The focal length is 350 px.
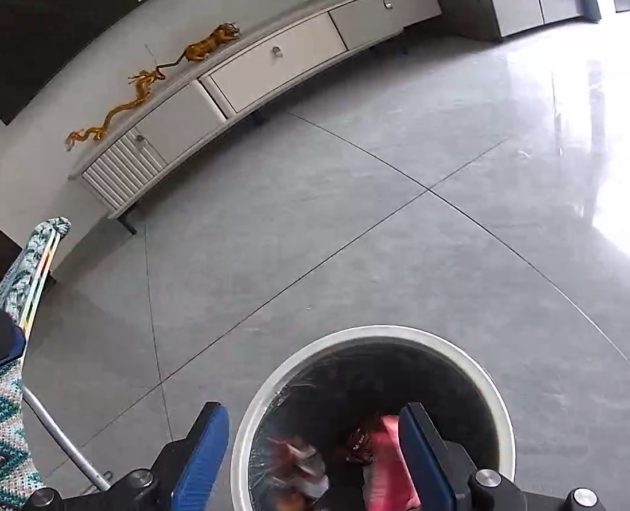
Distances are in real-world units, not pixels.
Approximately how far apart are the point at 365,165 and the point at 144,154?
34.54 inches

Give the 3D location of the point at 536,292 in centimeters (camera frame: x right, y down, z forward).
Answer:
(38.2, 4.8, 52.4)

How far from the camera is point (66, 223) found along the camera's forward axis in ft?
1.37

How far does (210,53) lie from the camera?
1256 mm

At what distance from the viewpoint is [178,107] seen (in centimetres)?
122.1

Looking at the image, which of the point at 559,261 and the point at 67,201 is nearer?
the point at 559,261

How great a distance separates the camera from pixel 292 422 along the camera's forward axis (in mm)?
336

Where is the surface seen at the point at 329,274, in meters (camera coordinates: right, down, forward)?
(0.030, 0.041, 0.748)

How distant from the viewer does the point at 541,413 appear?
399 mm

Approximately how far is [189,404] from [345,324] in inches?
15.08

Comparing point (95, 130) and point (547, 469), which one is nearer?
point (547, 469)

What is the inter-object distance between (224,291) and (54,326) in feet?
3.64

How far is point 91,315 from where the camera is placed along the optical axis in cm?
116.0

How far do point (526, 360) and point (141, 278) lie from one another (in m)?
1.14

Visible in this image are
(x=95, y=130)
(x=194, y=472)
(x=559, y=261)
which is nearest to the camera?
(x=194, y=472)

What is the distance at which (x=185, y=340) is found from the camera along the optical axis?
816 mm

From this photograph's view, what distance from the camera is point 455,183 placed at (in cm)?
77.3

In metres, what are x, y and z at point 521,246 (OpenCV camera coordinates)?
(0.392, -0.032, 0.595)

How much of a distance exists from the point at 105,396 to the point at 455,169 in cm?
112.2

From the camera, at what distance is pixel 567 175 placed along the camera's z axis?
65.5 centimetres

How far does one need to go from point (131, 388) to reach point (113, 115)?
1.17 meters

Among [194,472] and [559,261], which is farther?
[559,261]

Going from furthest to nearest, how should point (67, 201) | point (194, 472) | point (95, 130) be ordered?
1. point (67, 201)
2. point (95, 130)
3. point (194, 472)
